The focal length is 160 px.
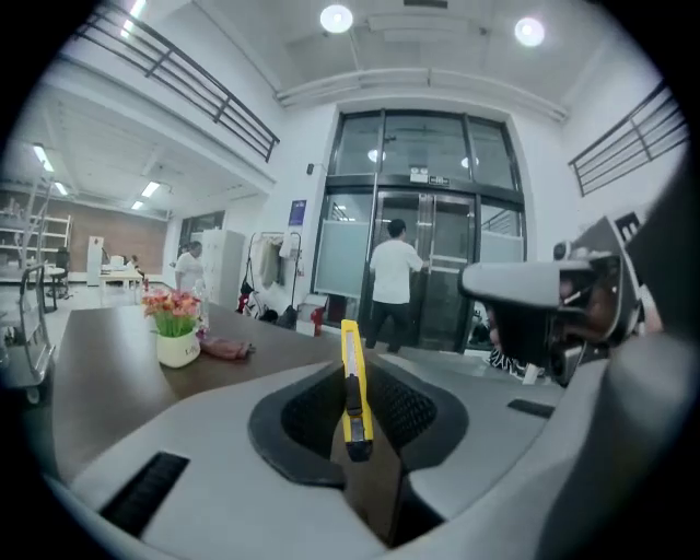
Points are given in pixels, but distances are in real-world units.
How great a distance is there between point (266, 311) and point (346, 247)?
162.0 cm

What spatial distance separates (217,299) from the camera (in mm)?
2375

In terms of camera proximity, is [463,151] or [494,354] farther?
[463,151]

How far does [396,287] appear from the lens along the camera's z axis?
1705mm

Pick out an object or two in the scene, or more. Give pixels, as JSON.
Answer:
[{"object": "yellow utility knife", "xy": [353, 386]}]

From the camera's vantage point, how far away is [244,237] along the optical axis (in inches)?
107.80

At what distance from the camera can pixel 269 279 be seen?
7.114ft

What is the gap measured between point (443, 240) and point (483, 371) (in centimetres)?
185.0

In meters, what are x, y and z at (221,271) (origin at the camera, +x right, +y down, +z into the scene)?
(-2.199, -0.081, 2.365)

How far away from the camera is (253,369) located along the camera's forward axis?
1.197 ft

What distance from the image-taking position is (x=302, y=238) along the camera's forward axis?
2.447 meters

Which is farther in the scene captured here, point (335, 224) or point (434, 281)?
point (335, 224)

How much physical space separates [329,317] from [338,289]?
50.9 cm

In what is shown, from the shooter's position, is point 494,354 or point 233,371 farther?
point 494,354

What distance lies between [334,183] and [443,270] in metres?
2.236

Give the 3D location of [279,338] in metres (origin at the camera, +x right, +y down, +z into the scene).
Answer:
(-0.277, 0.237, 0.581)

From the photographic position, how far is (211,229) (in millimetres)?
3120

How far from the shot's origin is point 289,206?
251.6 cm
